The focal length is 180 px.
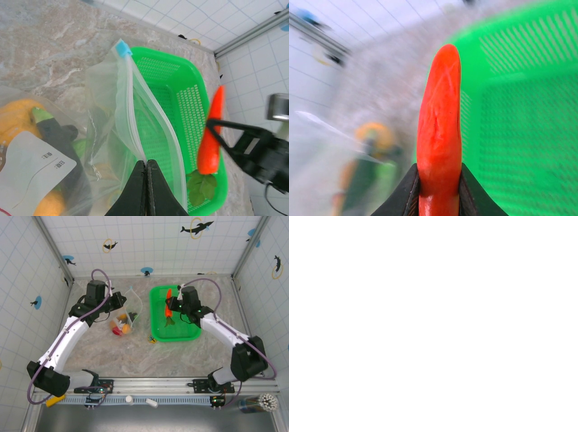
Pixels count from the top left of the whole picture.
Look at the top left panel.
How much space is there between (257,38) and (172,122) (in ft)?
1.817

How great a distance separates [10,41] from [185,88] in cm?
42.6

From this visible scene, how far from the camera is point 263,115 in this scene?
69.8 cm

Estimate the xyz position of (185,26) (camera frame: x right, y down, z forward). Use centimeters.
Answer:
(15.7, -31.2, 66.1)

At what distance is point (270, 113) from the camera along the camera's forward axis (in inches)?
10.29

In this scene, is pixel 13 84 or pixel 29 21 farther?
pixel 29 21

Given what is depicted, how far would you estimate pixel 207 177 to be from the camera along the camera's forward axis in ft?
0.966

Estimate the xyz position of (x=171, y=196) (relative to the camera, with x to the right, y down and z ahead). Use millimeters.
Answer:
(9, 30, 60)

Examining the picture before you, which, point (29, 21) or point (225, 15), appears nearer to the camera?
point (29, 21)

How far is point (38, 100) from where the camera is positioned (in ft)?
1.074

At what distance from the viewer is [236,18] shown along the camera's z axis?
25.64 inches

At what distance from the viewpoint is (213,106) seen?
0.286 meters

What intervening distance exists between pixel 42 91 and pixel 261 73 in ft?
2.546

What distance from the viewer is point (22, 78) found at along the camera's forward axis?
0.324 m

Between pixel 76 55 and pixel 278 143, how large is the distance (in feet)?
1.334

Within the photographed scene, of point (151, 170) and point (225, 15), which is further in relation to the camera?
point (225, 15)

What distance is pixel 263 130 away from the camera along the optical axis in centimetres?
24.1

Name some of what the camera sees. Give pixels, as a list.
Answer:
- zip-top bag (108, 90)
